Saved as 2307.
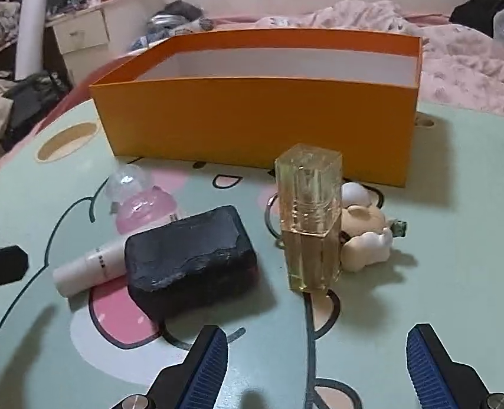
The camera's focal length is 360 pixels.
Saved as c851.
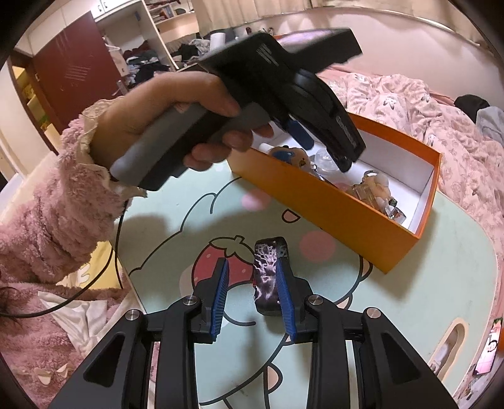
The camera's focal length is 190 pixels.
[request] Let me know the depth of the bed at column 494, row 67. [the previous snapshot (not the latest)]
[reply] 76.9 cm
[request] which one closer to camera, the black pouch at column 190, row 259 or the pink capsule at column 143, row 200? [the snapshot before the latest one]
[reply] The black pouch
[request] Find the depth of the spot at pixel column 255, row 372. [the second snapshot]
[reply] 12.0 cm
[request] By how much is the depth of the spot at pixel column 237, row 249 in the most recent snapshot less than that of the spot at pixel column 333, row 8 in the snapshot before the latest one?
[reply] 88.3 cm
